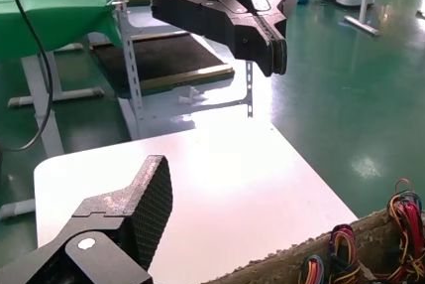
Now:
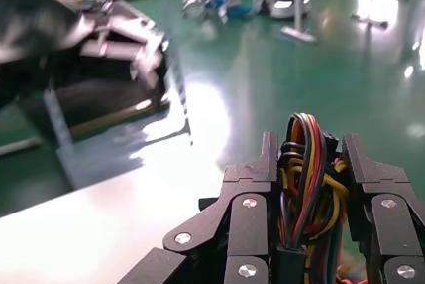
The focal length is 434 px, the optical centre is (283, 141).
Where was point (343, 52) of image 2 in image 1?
[402, 48]
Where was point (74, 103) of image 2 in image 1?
[145, 59]
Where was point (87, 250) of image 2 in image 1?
hidden
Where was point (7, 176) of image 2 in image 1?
[71, 120]
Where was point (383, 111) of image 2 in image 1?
out of view
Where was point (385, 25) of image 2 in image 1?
out of view
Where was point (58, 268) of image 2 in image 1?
hidden
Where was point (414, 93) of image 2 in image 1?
out of view
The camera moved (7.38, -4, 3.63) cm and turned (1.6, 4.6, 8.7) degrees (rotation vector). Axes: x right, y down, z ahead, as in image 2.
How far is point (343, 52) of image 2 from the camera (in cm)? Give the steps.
Same point in image 1: (402, 48)
Lens distortion: small
Corrected for the turn = (402, 48) rotated by (-1.6, -4.6, -8.7) degrees = (351, 48)
Disparity in x = 351 - 343 = 8 px, too small to triangulate
Estimated depth ~ 320.1 cm
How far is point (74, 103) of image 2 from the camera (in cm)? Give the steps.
Same point in image 1: (145, 59)
Lens distortion: small
Corrected for the turn = (145, 59) rotated by (-1.6, -4.6, -8.7) degrees = (96, 94)
Disparity in x = 96 - 74 = 22 px
Pixels from centre = 96 - 283 = -187 px
Depth = (focal length * move right - pixels from centre * move ahead) / disparity = (434 * 7.38 - (-187) * 3.63) / 22 = (3202.92 - (-678.81)) / 22 = 3881.73 / 22 = 176.4 cm
